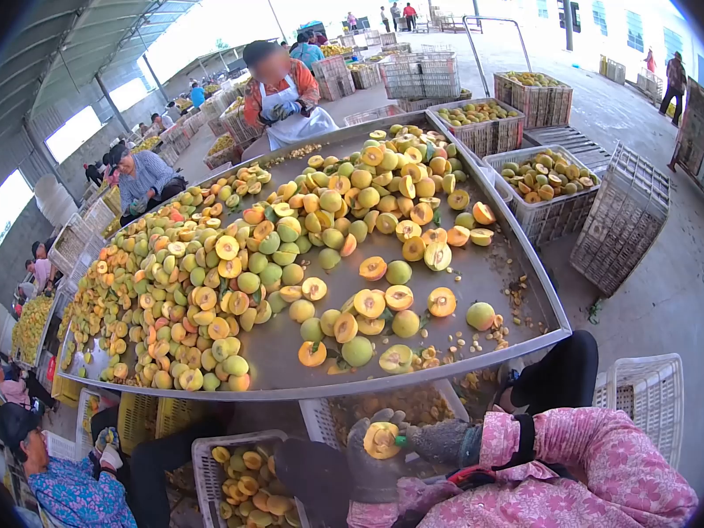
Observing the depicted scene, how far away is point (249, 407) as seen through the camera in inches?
37.32

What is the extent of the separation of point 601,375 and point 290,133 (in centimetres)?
178.5

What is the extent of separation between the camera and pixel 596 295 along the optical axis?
0.786 meters

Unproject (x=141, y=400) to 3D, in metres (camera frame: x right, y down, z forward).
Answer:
(-0.964, 0.612, 0.834)

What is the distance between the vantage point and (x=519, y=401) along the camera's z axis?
54.6 centimetres

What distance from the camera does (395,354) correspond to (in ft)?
1.620

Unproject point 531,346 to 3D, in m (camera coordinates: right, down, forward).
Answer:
(0.337, 0.152, 0.412)

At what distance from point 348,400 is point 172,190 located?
167.6 centimetres

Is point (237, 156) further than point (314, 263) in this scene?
Yes

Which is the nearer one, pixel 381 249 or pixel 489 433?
pixel 489 433

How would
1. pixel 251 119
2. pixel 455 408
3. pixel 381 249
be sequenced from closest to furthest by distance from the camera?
pixel 455 408 < pixel 381 249 < pixel 251 119

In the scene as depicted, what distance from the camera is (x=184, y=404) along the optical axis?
832 millimetres

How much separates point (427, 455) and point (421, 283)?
388 mm

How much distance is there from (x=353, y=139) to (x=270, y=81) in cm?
66.4

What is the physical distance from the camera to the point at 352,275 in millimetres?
733

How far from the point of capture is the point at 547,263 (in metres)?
0.970

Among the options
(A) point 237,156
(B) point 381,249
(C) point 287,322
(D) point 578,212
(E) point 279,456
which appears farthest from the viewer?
(A) point 237,156

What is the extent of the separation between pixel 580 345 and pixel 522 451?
27.6cm

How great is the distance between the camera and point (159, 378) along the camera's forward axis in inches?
22.68

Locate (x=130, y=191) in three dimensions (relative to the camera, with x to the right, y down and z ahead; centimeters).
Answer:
(-153.4, -51.7, 136.4)

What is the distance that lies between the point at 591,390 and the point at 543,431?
0.789ft

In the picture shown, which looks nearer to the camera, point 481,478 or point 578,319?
point 481,478

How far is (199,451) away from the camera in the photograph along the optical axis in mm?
575
